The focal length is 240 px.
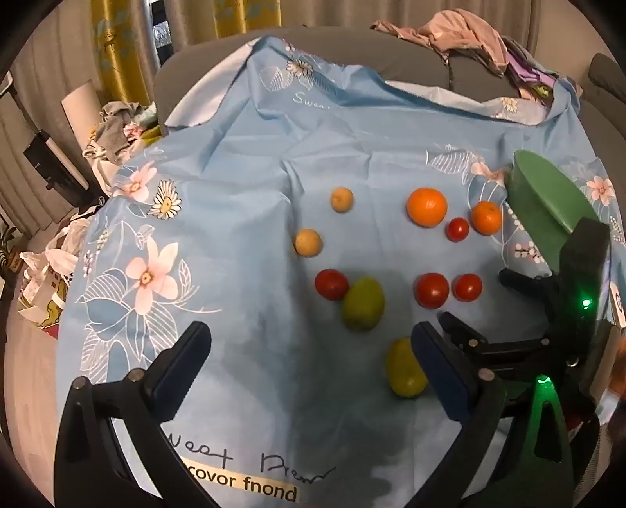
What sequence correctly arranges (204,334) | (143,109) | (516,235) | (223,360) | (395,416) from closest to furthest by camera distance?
(204,334)
(395,416)
(223,360)
(516,235)
(143,109)

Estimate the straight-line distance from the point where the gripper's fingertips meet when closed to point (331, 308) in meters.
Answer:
0.069

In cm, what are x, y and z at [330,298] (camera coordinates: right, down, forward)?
(1.4, 3.6, 19.8)

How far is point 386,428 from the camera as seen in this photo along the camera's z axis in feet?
0.434

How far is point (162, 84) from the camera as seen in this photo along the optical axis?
39.4 cm

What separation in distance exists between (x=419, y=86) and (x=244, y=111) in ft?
1.357

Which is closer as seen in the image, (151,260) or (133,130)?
(151,260)

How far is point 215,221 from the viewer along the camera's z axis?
0.252 meters

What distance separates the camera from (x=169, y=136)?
0.408 m

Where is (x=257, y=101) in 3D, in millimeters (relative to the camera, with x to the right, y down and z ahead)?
(-113, -307, 396)

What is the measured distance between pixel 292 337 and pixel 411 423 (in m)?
0.110

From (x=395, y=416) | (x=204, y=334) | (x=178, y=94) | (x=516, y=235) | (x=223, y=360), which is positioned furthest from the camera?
(x=178, y=94)

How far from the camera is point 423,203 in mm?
224

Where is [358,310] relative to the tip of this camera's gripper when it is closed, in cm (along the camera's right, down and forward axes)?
(3.3, 0.5, 4.0)

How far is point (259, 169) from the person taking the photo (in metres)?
0.269

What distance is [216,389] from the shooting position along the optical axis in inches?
6.07

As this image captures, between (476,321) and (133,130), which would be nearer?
(476,321)

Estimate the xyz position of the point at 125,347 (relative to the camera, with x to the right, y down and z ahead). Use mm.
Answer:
(-182, 89, 165)

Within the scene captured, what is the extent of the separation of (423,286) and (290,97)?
46.8 centimetres

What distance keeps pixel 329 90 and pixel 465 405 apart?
0.559 meters

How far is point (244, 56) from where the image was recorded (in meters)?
0.363

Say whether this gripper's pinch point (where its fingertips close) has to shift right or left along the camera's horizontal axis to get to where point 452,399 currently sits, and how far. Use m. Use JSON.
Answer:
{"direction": "right", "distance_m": 0.050}

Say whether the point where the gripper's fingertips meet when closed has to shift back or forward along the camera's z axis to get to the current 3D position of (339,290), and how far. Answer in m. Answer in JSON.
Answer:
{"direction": "forward", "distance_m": 0.063}

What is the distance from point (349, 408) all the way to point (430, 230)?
20.1 centimetres

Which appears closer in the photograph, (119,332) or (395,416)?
(395,416)

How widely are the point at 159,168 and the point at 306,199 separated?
23.5cm

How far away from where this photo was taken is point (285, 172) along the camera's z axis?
25.9cm
